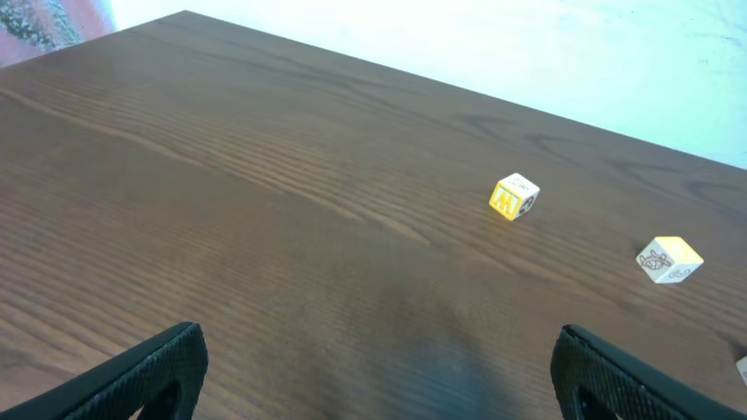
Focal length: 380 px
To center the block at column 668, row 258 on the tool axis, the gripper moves 25cm to the right and 11cm down.
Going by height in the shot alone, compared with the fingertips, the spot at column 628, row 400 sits lower.
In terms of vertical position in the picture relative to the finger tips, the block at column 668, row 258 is further up.
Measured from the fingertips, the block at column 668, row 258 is 34cm away.
